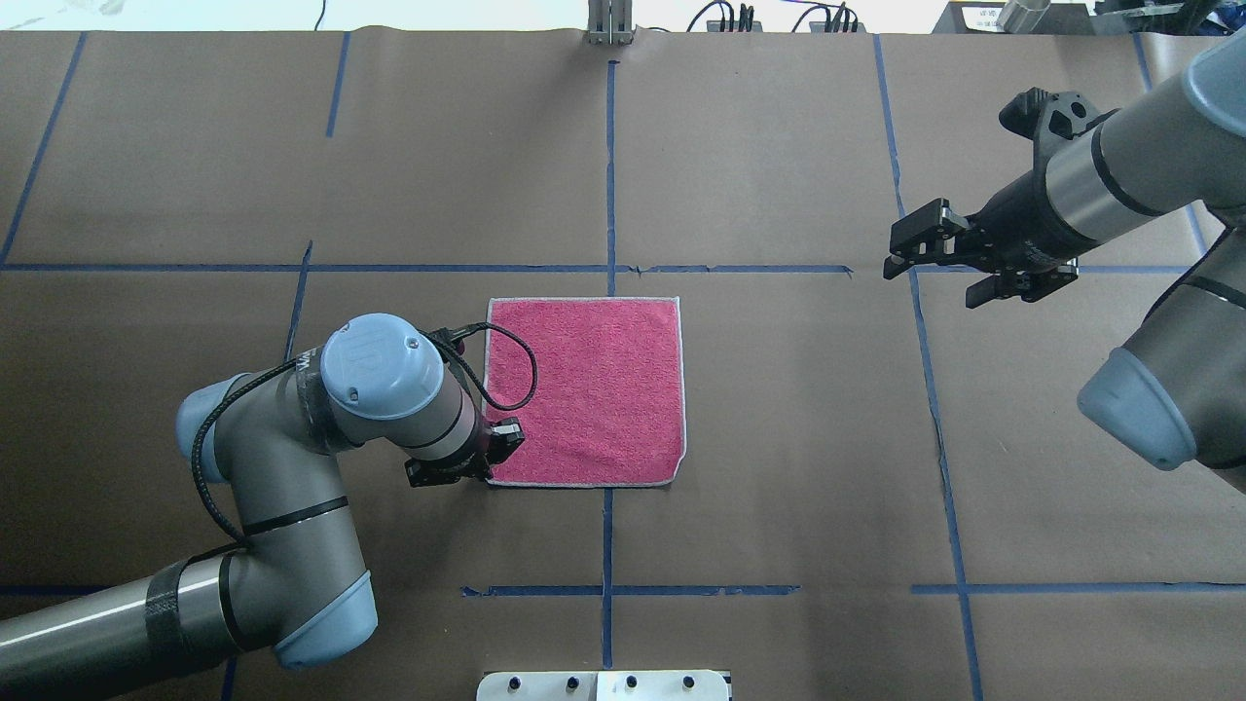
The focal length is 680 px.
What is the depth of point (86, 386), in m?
0.83
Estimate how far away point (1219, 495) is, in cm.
79.9
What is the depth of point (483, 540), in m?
0.77
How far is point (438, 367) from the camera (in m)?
0.52
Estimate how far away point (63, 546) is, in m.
0.76
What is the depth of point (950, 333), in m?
0.86
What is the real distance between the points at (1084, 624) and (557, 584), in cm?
58.5
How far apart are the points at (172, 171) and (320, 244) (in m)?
0.25
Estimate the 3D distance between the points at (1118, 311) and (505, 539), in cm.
82.5
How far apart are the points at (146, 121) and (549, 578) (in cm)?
86.4
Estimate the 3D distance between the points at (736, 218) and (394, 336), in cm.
57.0
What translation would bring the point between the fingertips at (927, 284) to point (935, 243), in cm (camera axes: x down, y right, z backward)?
-2.9, -2.2, 6.6
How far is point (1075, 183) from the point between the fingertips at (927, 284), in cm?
20.5
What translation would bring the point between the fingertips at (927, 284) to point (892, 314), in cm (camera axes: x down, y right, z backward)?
1.8, 5.2, -22.0
